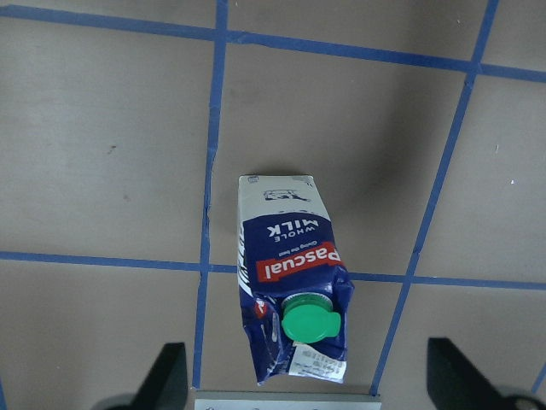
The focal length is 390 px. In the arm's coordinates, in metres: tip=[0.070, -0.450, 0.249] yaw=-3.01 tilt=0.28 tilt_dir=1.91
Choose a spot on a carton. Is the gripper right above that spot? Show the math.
Carton: pixel (292, 273)
Spot straight below the gripper: (278, 210)
Offset right in the picture ≈ 0.004 m
Offset up in the picture ≈ -0.017 m
Picture right, in the arm's axes = (cos(yaw), sin(yaw)) = (cos(-3.01), sin(-3.01)) = (-0.991, -0.131)
Picture up, in the arm's axes = (-sin(yaw), cos(yaw)) = (0.131, -0.991)
Move = offset right × picture right + offset up × picture up = 0.004 × (-0.991, -0.131) + (-0.017) × (0.131, -0.991) = (-0.006, 0.016) m
Goal = tip + move = (0.070, -0.450) + (-0.006, 0.016) = (0.064, -0.434) m
Length of the move = √((-0.006)² + 0.016²) = 0.017 m
Lined up (within 0.02 m)? 0.017 < 0.02, so yes
